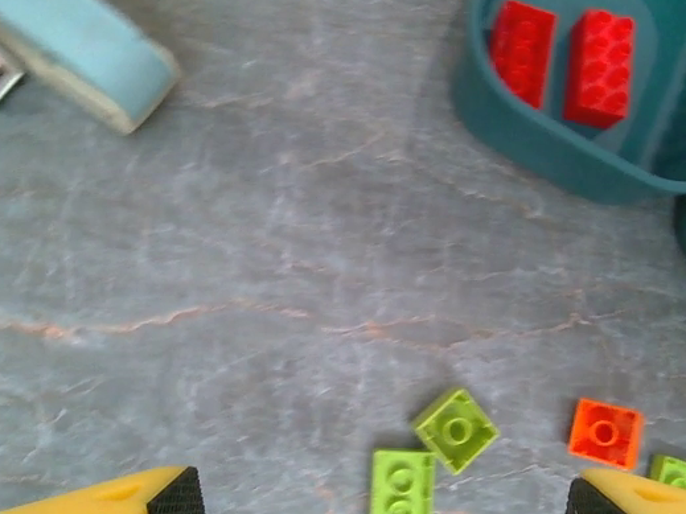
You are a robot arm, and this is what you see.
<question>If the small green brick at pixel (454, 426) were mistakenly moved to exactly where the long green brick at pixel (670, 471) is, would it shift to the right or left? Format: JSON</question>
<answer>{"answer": "right"}</answer>
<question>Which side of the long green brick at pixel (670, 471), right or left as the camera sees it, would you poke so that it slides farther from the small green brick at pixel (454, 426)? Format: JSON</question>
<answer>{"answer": "left"}</answer>
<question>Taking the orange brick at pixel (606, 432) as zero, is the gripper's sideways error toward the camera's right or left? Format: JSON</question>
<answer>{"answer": "left"}</answer>
